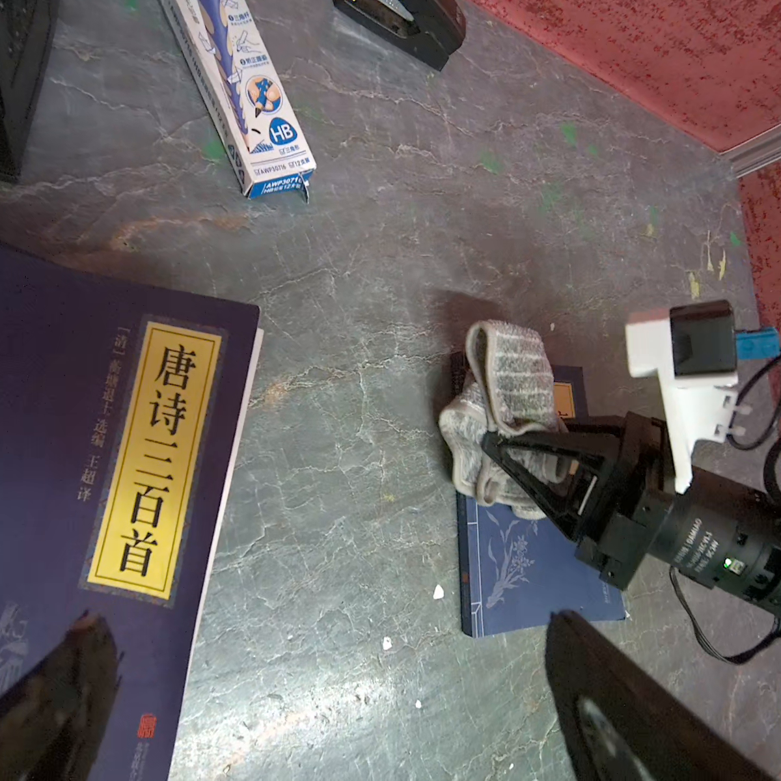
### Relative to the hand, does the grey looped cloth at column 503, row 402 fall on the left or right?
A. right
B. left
A

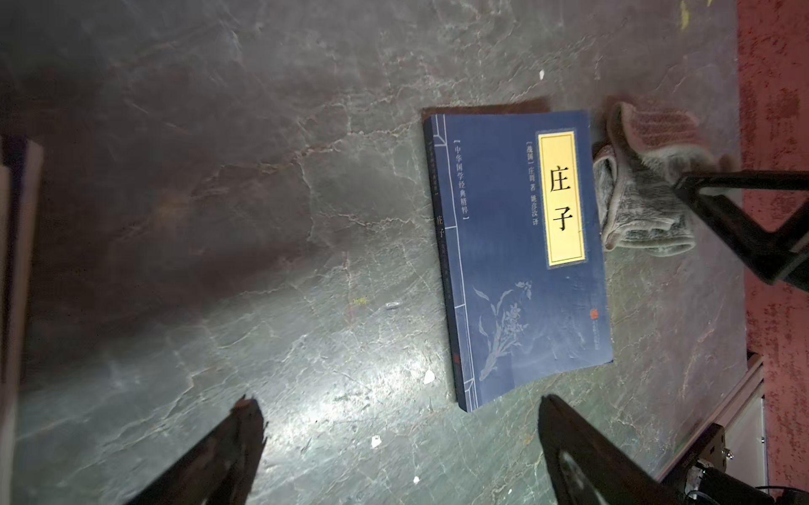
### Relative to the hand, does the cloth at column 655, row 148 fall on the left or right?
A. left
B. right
B

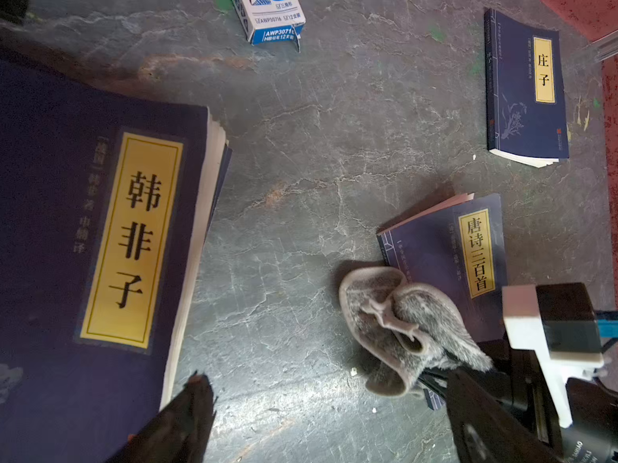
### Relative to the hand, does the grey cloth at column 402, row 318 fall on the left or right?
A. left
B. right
B

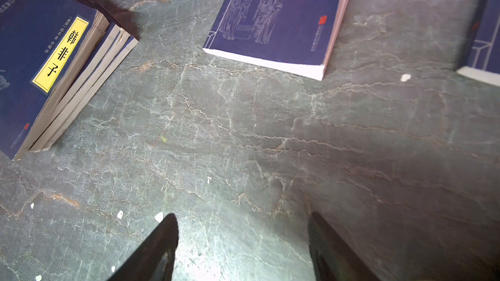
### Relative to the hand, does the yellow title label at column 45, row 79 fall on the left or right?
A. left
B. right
A

